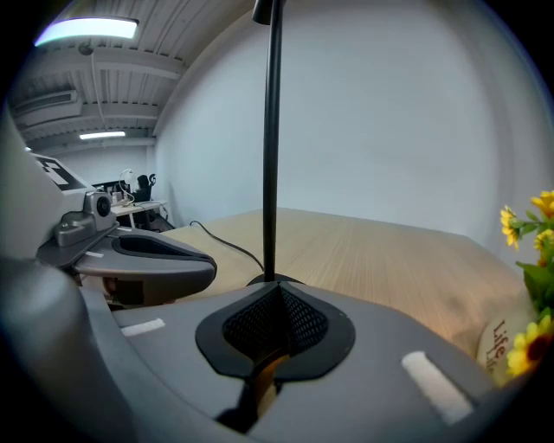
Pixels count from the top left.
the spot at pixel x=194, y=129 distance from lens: 48in
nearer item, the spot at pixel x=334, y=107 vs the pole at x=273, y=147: the pole at x=273, y=147
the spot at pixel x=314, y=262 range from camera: 9in
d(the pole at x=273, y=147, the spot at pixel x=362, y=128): 23in
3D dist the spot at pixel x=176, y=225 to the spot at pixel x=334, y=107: 122in
